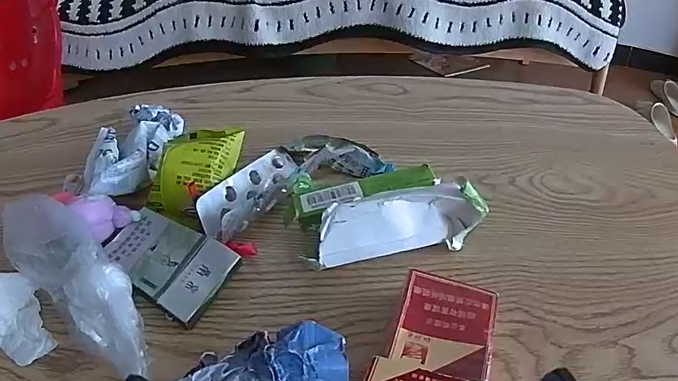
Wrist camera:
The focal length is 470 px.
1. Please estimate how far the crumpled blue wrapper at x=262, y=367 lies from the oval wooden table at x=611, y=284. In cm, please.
24.0 centimeters
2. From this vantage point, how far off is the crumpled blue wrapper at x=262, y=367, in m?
0.217 meters
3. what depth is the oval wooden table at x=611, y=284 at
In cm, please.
29.0 centimeters
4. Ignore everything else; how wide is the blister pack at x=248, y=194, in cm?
3.6 centimeters
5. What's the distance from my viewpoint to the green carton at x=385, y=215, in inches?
11.2 inches
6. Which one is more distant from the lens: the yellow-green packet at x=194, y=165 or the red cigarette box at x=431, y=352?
The yellow-green packet
